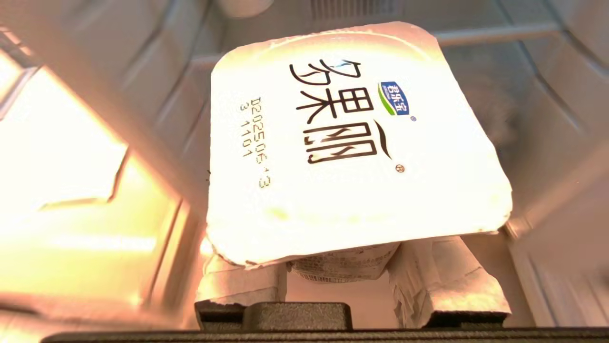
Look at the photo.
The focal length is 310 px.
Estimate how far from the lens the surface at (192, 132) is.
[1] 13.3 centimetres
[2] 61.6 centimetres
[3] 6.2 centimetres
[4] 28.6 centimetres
[4] 28.6 centimetres
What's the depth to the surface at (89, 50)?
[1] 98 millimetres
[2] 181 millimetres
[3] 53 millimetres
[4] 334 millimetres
[2] 181 millimetres
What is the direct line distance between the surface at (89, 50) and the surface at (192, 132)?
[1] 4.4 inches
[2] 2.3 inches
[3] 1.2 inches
[1] 4.4 inches
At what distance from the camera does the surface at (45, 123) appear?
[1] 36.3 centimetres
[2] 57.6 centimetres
[2] 57.6 centimetres
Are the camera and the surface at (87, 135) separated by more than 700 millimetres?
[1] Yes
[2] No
[2] No
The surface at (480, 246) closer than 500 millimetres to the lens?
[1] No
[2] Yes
[2] Yes
